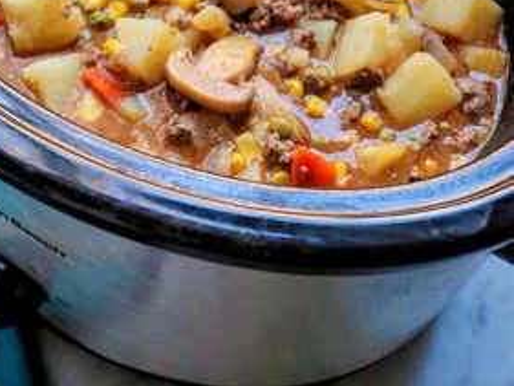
[request] Okay, and how long is the mushroom slice at pixel (207, 85)? Reply in plain English.
[reply] The maximum extent of the mushroom slice at pixel (207, 85) is roughly 0.035 m.
[request] Where along the depth axis is the slow cooker control knob, counting from the camera? Reply in plain English.
[reply] The camera sees the slow cooker control knob at a depth of 0.556 m.
